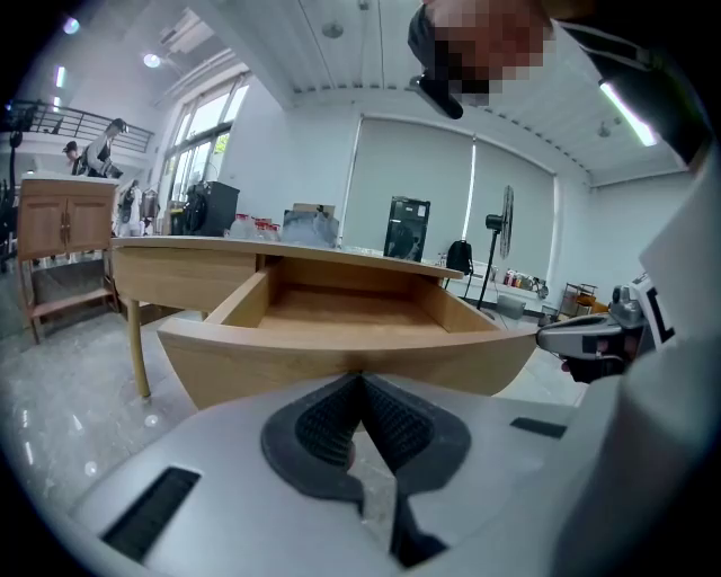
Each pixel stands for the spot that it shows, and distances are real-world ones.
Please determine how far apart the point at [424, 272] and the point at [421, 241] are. 149 cm
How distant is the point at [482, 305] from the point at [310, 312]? 269 cm
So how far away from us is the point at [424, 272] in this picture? 30 cm
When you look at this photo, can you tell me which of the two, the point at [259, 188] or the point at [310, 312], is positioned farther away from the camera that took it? the point at [259, 188]
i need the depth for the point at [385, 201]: 226 cm
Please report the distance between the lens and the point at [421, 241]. 164 cm
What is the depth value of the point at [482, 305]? 220 cm
